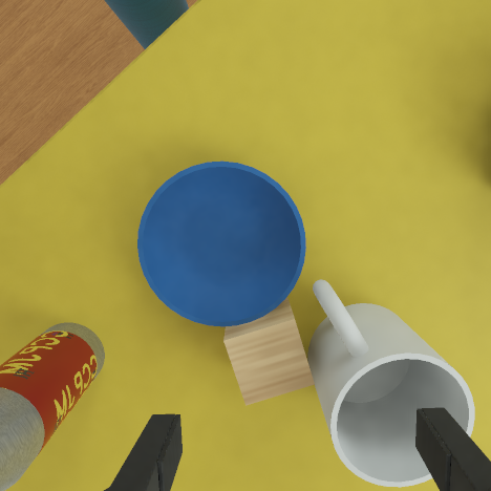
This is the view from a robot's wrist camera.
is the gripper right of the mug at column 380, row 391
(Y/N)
N
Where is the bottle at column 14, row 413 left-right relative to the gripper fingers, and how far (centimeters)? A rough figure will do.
12 centimeters left
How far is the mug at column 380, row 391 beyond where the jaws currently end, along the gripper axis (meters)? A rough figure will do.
approx. 0.11 meters
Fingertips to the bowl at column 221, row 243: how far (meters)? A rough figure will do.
approx. 0.13 meters
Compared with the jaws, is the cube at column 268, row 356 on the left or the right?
left
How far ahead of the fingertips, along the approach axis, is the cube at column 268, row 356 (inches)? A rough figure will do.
approx. 3 inches
